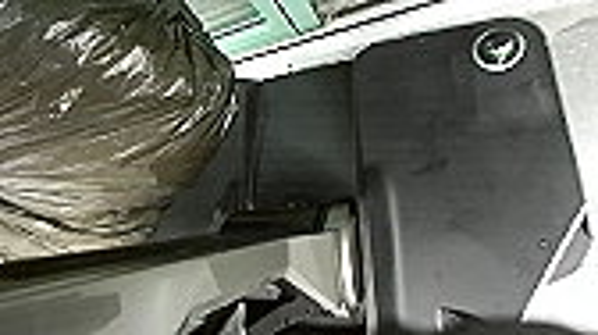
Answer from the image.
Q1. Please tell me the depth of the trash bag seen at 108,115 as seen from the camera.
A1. around 24.4cm

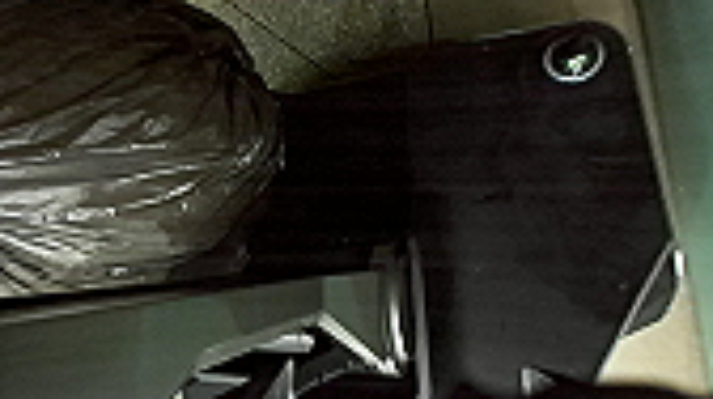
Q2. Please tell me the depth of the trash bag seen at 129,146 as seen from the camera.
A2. around 25.1cm

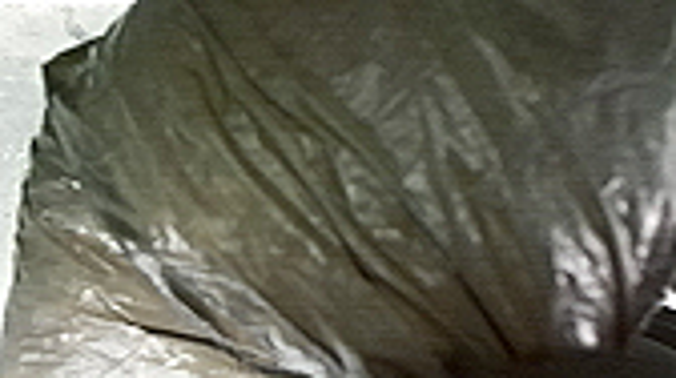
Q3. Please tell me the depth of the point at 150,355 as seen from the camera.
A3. around 16.1cm

